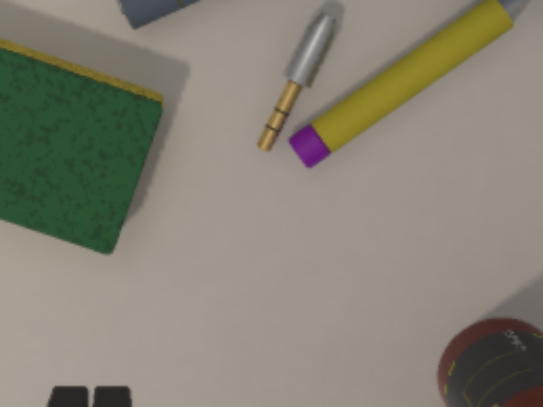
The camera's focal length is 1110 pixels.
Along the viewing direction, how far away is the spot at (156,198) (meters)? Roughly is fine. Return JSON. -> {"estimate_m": 0.45}
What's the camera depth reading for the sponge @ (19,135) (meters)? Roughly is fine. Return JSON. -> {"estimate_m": 0.41}
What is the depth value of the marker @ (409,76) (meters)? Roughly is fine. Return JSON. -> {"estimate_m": 0.43}
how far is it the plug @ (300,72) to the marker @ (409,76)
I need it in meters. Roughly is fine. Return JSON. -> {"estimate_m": 0.04}
